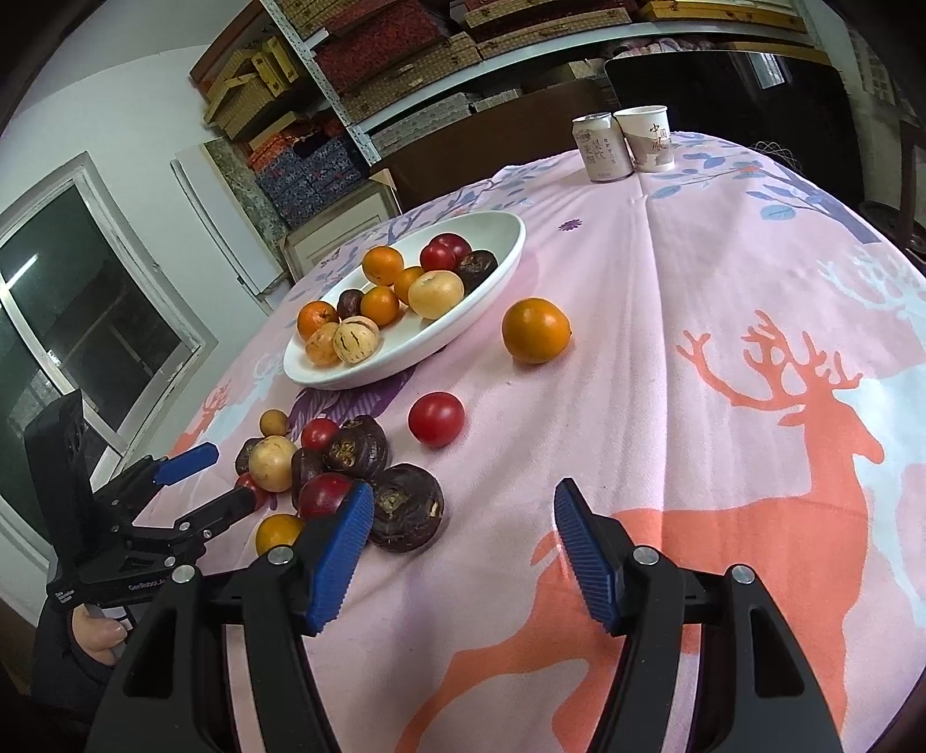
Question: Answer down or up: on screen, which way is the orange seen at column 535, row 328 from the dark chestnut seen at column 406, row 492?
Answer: Up.

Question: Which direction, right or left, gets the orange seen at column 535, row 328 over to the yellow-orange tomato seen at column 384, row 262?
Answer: Left.

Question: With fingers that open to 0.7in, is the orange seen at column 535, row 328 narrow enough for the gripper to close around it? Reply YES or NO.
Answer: NO.

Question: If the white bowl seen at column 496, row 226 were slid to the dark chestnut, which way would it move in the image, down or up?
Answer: Down.

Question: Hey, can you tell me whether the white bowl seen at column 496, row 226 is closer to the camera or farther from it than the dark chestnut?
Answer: Farther.

